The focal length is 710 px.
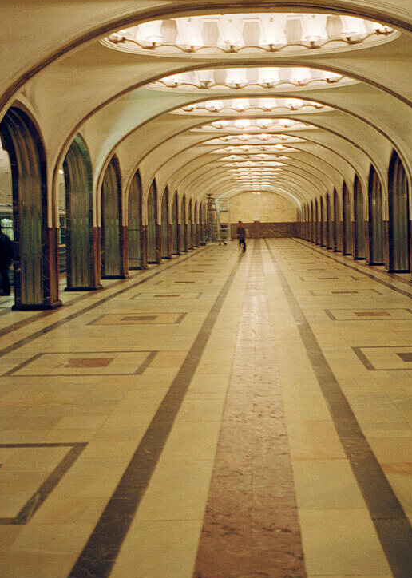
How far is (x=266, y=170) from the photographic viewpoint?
39.8 metres

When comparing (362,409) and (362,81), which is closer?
(362,409)

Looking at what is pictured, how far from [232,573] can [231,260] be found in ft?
72.8

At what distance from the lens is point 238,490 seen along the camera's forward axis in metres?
3.78

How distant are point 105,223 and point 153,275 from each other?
2.07 meters

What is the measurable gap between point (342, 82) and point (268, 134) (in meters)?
8.42

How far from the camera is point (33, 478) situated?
4.07 metres

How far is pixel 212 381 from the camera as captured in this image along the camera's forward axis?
20.5 feet

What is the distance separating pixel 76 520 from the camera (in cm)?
350

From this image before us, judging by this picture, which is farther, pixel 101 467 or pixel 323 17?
pixel 323 17

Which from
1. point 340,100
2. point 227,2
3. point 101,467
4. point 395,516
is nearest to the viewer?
point 395,516

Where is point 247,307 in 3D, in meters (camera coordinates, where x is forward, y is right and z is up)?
(11.17, 0.65, -0.29)

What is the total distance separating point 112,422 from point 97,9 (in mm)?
5677

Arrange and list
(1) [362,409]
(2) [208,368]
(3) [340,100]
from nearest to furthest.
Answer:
(1) [362,409]
(2) [208,368]
(3) [340,100]

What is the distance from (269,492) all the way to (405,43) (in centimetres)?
914

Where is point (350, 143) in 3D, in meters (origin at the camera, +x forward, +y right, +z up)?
(19.64, 4.11, 4.13)

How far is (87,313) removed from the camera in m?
11.2

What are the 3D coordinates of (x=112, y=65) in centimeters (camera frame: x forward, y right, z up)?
(1216, -162, 390)

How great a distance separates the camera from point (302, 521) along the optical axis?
3372mm

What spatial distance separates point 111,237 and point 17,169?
6.21 m

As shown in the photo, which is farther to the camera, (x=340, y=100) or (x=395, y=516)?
(x=340, y=100)

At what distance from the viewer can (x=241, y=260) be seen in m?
24.8

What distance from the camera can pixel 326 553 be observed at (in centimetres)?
306
